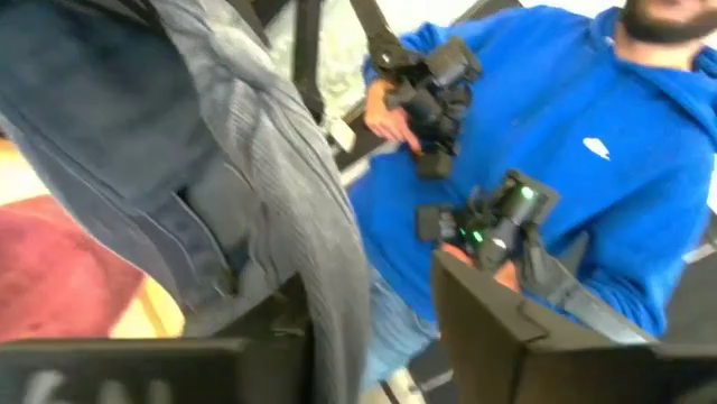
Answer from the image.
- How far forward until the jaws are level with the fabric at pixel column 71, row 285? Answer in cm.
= 13.5
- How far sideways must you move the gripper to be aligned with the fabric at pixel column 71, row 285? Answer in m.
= left by 0.228
